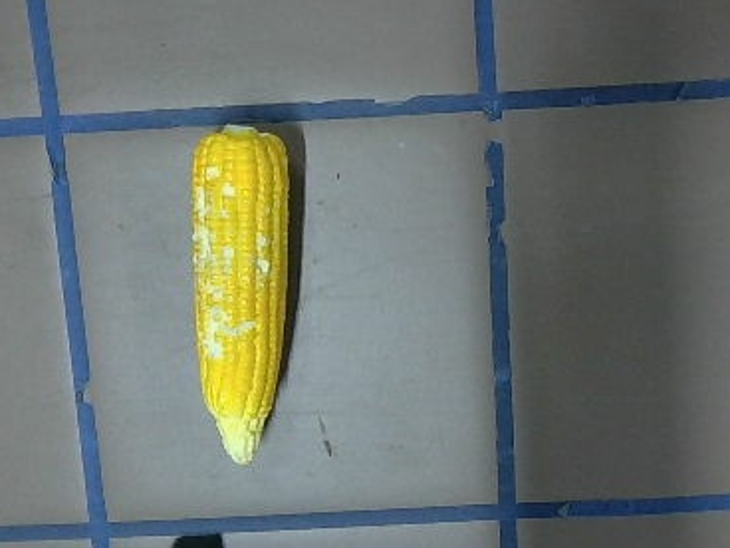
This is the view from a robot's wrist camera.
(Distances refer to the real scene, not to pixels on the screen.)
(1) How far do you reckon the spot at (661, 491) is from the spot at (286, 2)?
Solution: 13.6 in
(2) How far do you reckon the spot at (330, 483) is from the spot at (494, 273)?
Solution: 6.1 in
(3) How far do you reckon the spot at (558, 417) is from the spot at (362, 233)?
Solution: 6.1 in
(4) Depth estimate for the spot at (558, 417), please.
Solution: 20.6 in
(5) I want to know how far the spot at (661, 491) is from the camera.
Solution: 20.8 in
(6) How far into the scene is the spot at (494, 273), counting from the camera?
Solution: 20.0 in
